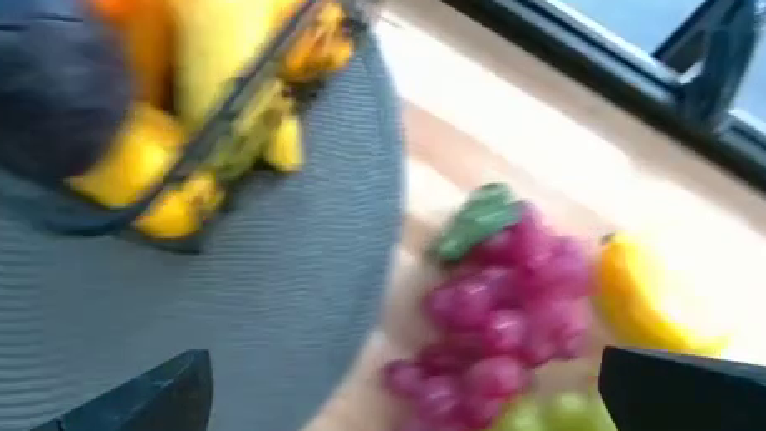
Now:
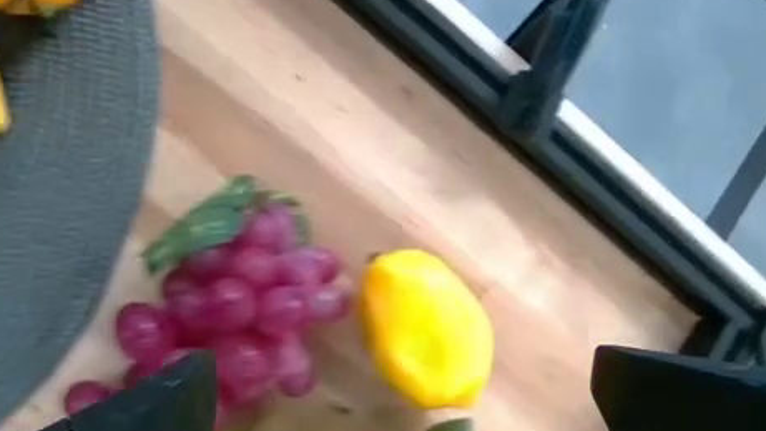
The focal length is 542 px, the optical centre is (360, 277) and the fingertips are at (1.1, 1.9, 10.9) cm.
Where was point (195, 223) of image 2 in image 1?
[477, 217]
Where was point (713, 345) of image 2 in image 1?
out of view
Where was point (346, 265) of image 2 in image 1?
[589, 249]
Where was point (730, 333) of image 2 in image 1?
out of view
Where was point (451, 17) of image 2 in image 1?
[616, 44]
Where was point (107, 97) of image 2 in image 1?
[362, 138]
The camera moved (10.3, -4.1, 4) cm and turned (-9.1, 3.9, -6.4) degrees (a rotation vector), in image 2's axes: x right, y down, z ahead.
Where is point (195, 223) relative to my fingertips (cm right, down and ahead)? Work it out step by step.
Match in image 1: (477, 217)
Lens distortion: small
Corrected for the turn = (477, 217) rotated by (9.1, -3.9, 6.4) degrees = (453, 141)
Parallax in x = 453 − 195 = 258 px
Pixels from centre = 453 − 360 = 93 px
Depth = (focal length × move right − pixels from centre × move ahead) / parallax = (542 × 10.3 − 93 × 4) / 258 = (5582.6 − 372) / 258 = 5210.6 / 258 = 20.2 cm
Right of the camera = (x − centre x) × depth / focal length = (195 − 360) × 20.2 / 542 = -6.1 cm
Down from the camera = (y − centre y) × depth / focal length = (223 − 277) × 20.2 / 542 = -2.0 cm
Offset = (right, down, depth) − fingertips = (-6.1, -2.0, 20.2) − (1.1, 1.9, 10.9) = (-7.2, -3.9, 9.3) cm
Is that point where the fingertips would close? no
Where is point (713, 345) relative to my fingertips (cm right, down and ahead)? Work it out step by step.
Match in image 1: out of view, so can't triangulate
Depth ≈ 26.5 cm
Right of the camera = (x − centre x) × depth / focal length = (713 − 360) × 26.5 / 542 = 17.3 cm
Down from the camera = (y − centre y) × depth / focal length = (345 − 277) × 26.5 / 542 = 3.3 cm
Offset = (right, down, depth) − fingertips = (17.3, 3.3, 26.5) − (1.1, 1.9, 10.9) = (16.2, 1.4, 15.6) cm
Is that point where the fingertips would close? no
